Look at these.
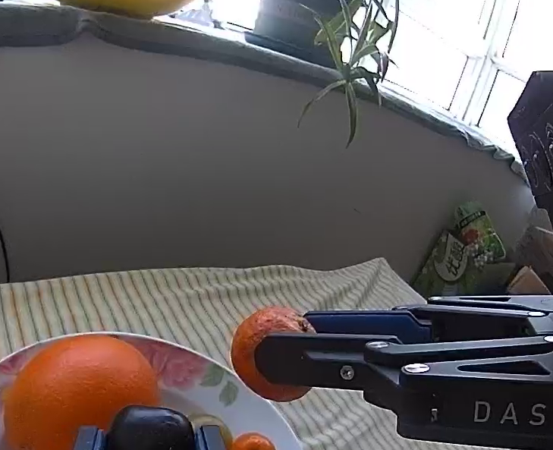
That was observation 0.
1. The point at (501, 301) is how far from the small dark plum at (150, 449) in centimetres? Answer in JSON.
{"answer_cm": 16.5}
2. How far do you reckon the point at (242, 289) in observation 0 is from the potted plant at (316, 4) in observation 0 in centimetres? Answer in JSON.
{"answer_cm": 35.4}
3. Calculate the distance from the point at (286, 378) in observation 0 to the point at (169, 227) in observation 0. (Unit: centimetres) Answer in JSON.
{"answer_cm": 40.0}
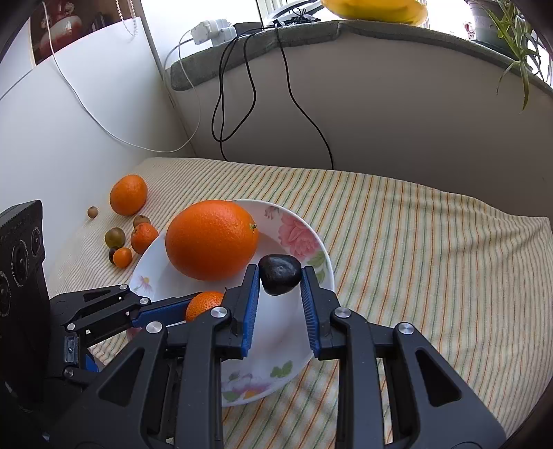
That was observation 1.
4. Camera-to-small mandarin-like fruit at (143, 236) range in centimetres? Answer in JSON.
{"answer_cm": 21.3}
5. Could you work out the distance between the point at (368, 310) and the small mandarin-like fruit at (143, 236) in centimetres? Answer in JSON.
{"answer_cm": 24.2}
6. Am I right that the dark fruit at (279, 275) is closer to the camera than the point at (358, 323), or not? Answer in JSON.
{"answer": false}
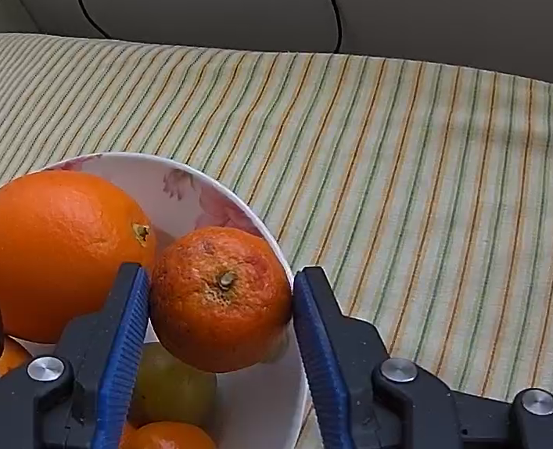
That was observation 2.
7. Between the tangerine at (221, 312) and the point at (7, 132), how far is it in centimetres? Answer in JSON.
{"answer_cm": 23.4}
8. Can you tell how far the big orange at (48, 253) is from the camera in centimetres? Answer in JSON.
{"answer_cm": 13.9}
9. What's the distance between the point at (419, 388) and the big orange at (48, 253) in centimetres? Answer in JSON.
{"answer_cm": 11.5}
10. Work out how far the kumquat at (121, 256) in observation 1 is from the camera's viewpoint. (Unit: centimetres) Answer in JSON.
{"answer_cm": 21.7}
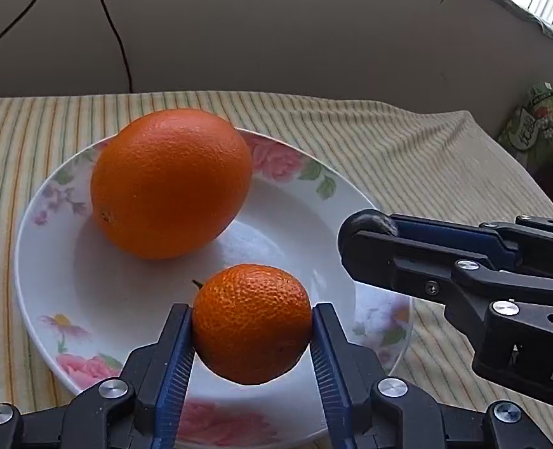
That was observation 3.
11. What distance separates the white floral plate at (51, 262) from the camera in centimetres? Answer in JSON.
{"answer_cm": 14.1}
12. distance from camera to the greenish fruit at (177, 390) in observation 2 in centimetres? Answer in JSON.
{"answer_cm": 14.1}
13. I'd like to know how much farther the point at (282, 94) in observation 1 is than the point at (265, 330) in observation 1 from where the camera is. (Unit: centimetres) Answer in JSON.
{"answer_cm": 20.1}
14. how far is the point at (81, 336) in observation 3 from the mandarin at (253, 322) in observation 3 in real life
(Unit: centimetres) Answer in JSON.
{"answer_cm": 7.0}
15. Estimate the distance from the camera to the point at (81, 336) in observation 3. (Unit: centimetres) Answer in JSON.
{"answer_cm": 12.5}
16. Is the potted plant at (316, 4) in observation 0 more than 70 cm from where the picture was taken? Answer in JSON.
{"answer": false}
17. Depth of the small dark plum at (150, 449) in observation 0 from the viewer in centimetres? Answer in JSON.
{"answer_cm": 10.0}
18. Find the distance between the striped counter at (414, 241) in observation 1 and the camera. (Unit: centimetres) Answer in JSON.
{"answer_cm": 16.8}
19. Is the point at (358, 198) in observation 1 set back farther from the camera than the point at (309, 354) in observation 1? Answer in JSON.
{"answer": true}
